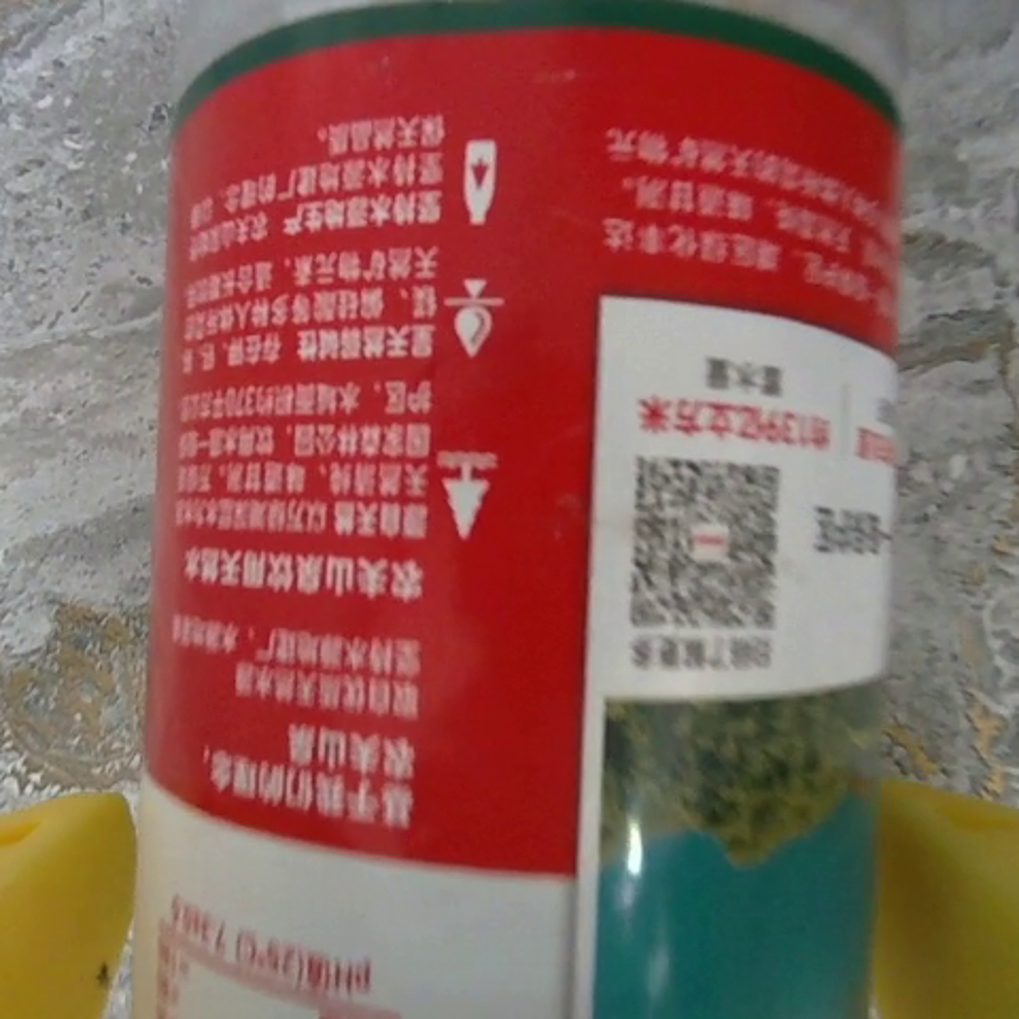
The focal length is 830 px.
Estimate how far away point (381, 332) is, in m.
0.052
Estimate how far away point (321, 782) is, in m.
0.052
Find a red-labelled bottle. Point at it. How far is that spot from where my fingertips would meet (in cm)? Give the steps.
Where the fingertips would meet: pixel (485, 824), depth: about 9.3 cm
Red-labelled bottle: pixel (519, 425), depth: about 5.0 cm
Forward = object depth - fingertip depth = 5.0 - 9.3 = -4.3 cm
Right of the fingertips: about 0.2 cm
Down from the fingertips: about -4.1 cm
Straight-line distance = sqrt(forward^2 + right^2 + down^2) = sqrt((-4.3)^2 + 0.2^2 + (-4.1)^2) = 5.9 cm
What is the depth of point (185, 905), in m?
0.058
